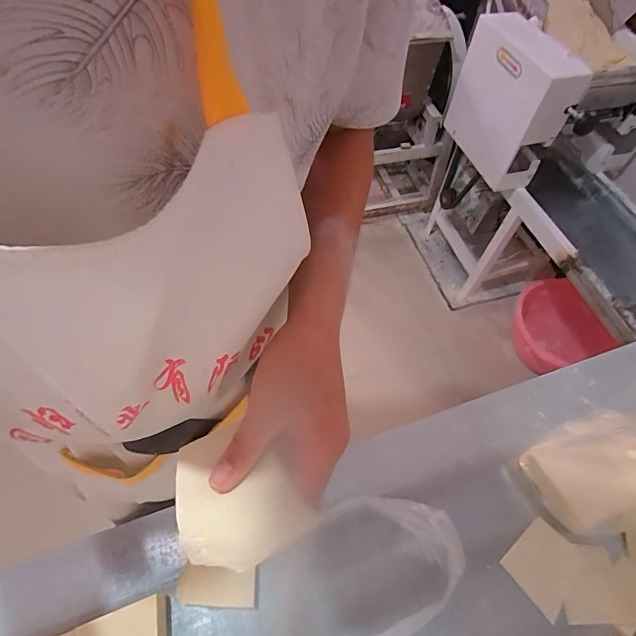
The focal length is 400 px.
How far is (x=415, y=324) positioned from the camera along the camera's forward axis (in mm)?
1767

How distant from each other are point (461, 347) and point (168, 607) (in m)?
1.42

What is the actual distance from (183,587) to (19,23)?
56.7 cm

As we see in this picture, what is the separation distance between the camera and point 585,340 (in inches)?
60.59

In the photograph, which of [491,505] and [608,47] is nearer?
[491,505]

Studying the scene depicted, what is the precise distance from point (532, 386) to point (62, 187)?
71.5 cm

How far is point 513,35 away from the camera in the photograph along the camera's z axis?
1081 mm

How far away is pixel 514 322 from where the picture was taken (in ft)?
5.12

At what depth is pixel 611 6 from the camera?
3.456 feet

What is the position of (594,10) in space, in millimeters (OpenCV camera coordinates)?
(802, -890, 1083)

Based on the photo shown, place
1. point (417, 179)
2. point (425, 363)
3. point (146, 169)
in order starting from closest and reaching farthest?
1. point (146, 169)
2. point (425, 363)
3. point (417, 179)

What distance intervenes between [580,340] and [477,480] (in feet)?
4.18

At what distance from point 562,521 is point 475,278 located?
4.035 ft

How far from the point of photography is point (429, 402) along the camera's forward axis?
160.7 cm

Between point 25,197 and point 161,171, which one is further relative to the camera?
point 161,171

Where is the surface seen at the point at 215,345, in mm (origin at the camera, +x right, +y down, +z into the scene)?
(-69, 18, 273)

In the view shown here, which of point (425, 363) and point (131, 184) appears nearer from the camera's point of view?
point (131, 184)

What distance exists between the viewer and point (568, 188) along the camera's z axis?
135.4 cm

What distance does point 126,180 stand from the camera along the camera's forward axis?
18.6cm

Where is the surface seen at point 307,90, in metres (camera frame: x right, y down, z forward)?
(-0.006, -0.146, 0.248)

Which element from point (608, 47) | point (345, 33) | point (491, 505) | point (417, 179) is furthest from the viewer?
point (417, 179)

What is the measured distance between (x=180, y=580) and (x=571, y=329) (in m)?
1.64

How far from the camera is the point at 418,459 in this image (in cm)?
59.8
